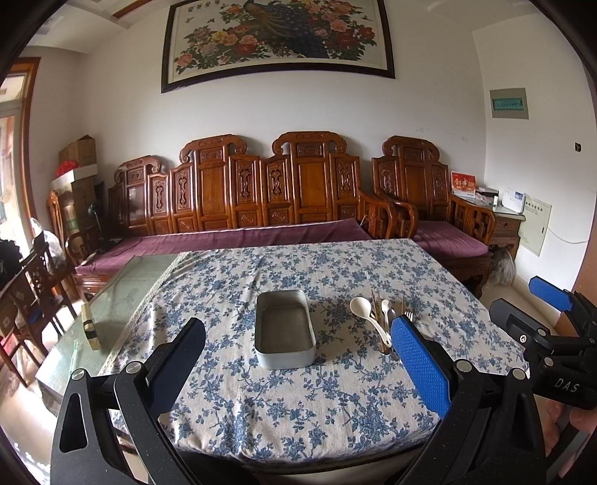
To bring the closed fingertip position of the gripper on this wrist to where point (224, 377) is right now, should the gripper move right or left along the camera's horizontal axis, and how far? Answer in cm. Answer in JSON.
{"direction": "left", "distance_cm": 14.9}

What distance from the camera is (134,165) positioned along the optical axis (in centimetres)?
141.2

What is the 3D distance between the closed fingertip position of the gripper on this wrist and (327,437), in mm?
306

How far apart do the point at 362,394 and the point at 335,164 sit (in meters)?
1.45

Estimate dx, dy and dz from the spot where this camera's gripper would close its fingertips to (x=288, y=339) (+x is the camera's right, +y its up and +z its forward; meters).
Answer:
(-0.021, -0.160, 0.367)

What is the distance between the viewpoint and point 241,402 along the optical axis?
0.35 meters

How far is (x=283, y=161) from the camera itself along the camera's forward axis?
1492mm

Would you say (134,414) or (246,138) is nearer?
(134,414)

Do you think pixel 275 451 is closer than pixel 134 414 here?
No

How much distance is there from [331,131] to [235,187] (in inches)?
30.65

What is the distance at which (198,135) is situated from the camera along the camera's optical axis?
141.9 cm

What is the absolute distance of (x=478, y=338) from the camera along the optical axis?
419mm

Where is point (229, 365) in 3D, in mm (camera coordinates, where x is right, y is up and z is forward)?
(-145, -235, 426)

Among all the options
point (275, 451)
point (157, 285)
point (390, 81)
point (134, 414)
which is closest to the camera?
point (134, 414)

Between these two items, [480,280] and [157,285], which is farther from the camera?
[480,280]

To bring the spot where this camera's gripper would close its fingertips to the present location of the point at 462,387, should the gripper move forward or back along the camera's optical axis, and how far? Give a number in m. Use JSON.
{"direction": "back", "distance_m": 0.077}

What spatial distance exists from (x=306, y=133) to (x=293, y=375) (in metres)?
1.48

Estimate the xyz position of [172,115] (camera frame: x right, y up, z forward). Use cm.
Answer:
(-95.6, 106.1, 132.4)

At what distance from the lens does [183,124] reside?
136.7 centimetres

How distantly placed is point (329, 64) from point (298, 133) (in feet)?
2.02

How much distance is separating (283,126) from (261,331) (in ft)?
4.65

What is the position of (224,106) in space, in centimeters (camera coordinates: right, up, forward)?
(-52.9, 106.5, 134.4)

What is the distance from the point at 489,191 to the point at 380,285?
1748 millimetres

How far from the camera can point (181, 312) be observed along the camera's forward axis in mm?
582

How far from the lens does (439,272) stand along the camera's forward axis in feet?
2.34

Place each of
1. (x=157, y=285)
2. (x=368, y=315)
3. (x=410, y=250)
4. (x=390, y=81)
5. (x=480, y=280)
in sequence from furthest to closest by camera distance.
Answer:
(x=390, y=81) > (x=480, y=280) > (x=410, y=250) > (x=157, y=285) > (x=368, y=315)

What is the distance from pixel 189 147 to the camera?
4.648ft
